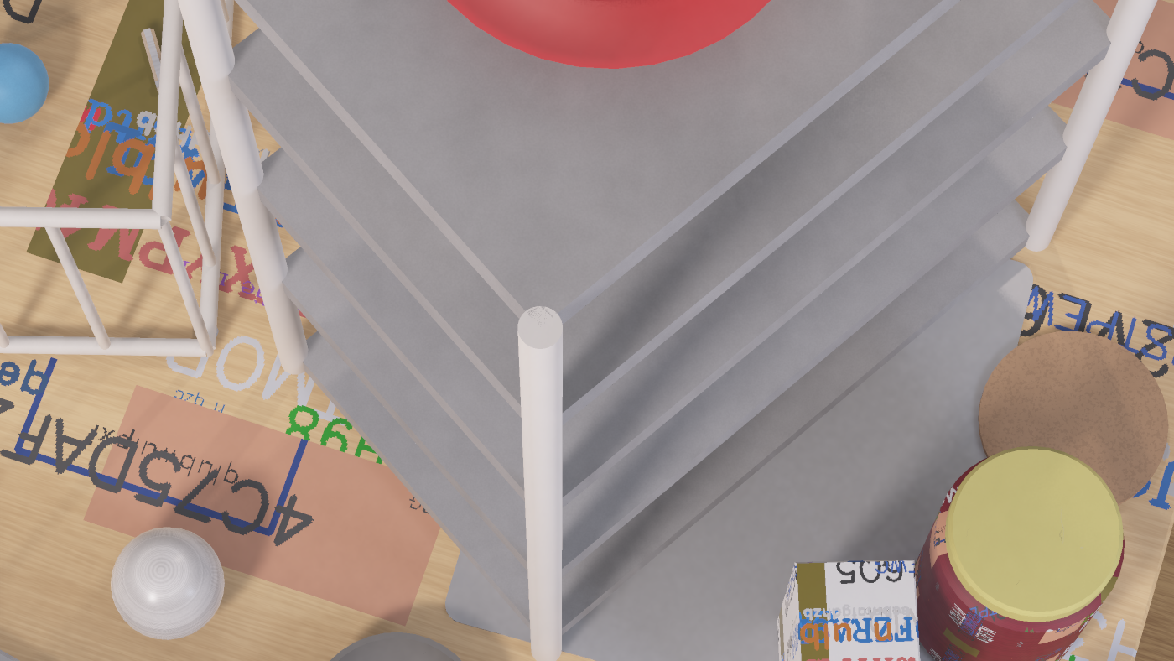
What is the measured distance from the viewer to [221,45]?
1254 mm

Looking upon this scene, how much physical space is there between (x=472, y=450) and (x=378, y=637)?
148mm

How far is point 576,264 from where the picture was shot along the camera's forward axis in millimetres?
1121

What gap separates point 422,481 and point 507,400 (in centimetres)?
38.7

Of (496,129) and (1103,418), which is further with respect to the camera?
(1103,418)

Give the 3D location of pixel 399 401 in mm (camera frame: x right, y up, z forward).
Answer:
(-89, -34, 1512)

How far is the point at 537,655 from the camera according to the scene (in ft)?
5.288

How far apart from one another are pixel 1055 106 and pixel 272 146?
422 millimetres

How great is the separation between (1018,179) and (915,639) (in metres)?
0.232

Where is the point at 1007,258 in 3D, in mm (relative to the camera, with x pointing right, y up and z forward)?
(222, 38, 1686)

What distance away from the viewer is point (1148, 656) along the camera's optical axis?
233.6 centimetres

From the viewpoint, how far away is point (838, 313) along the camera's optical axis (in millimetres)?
1528

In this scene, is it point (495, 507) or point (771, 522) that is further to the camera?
point (771, 522)

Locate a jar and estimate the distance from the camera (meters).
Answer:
(1018,559), 1.485 meters

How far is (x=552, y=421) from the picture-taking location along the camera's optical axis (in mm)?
1202

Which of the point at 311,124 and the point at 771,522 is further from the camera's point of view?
the point at 771,522

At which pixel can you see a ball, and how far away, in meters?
[167,583], 1.579 meters

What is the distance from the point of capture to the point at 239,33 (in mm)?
1729

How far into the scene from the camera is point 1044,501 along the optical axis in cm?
149.3
